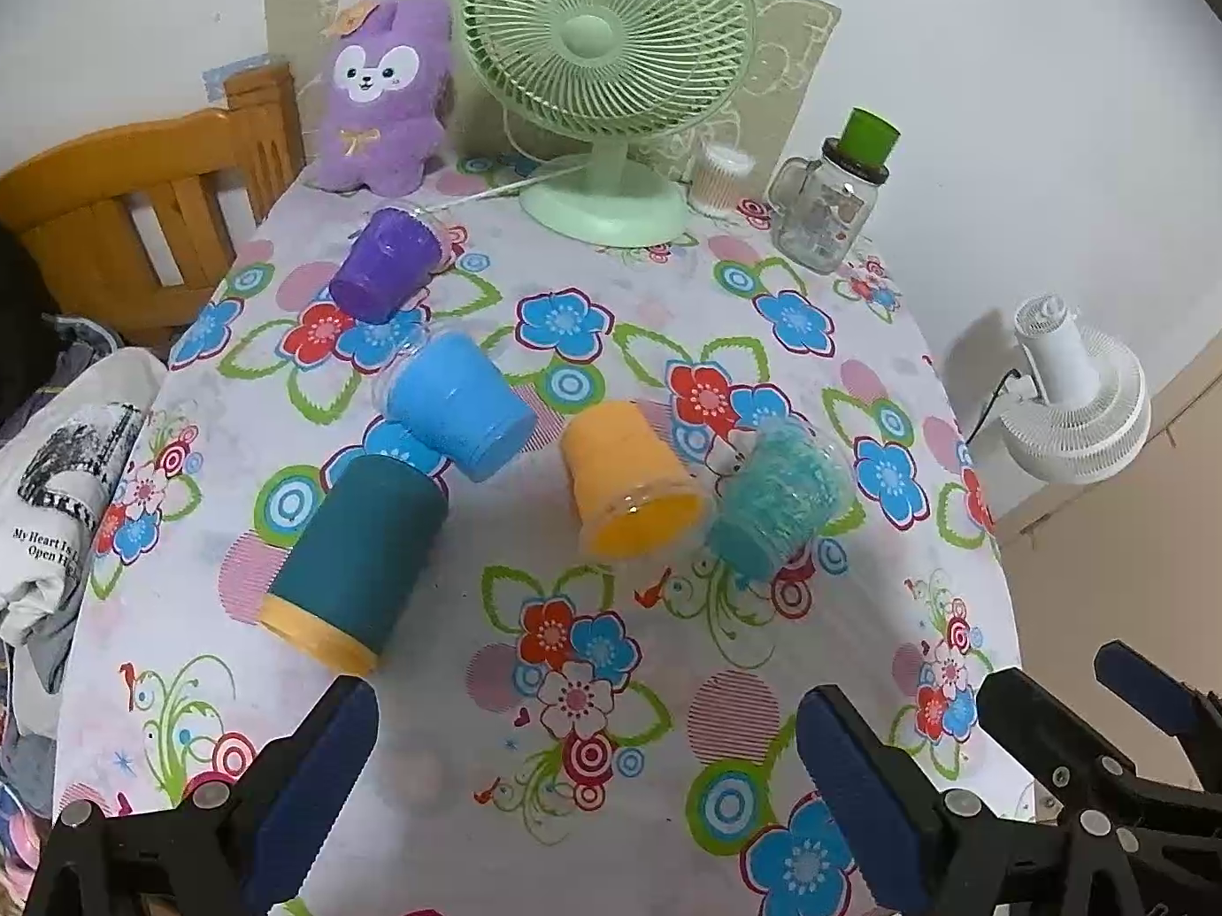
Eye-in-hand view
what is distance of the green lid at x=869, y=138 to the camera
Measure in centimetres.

Around 36.0 cm

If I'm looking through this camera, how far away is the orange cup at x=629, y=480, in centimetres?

Around 27.0 cm

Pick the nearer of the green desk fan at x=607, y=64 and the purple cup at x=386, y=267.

The green desk fan

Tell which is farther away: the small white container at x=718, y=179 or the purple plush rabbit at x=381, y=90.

The small white container

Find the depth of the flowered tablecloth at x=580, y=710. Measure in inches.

Around 11.1 in

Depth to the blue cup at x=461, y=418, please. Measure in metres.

Around 0.296 m

